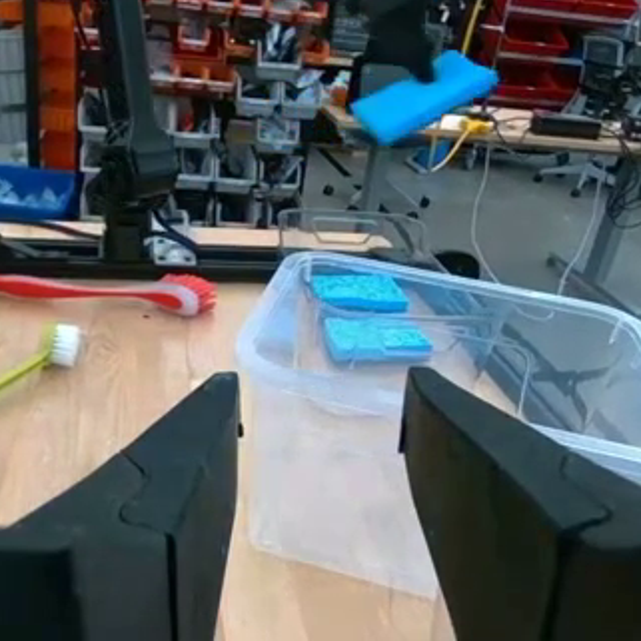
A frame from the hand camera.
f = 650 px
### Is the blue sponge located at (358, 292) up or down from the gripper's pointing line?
down

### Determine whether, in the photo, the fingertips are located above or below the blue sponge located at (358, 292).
below

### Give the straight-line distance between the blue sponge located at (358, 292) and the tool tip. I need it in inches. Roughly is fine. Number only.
16

